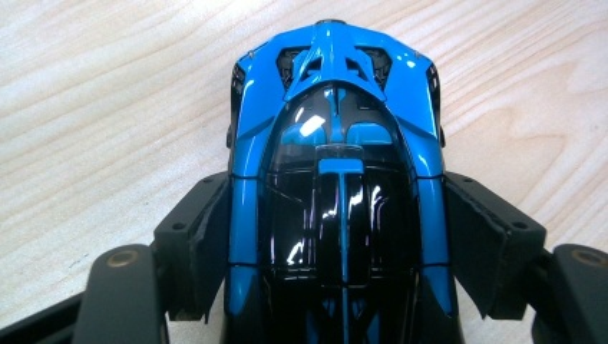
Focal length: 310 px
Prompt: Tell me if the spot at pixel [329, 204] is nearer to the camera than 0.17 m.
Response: yes

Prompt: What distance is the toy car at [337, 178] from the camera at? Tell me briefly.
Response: Depth: 0.078 m.

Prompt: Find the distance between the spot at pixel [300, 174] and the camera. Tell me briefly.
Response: The spot at pixel [300, 174] sits about 0.082 m away.

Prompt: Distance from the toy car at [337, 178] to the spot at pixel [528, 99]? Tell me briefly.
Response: I'd say 0.108 m.

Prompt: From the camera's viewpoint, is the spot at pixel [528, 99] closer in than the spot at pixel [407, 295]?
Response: no

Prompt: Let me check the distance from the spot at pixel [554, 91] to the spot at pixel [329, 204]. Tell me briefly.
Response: ~0.125 m

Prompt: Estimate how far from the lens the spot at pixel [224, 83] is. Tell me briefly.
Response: I'd say 0.127 m.

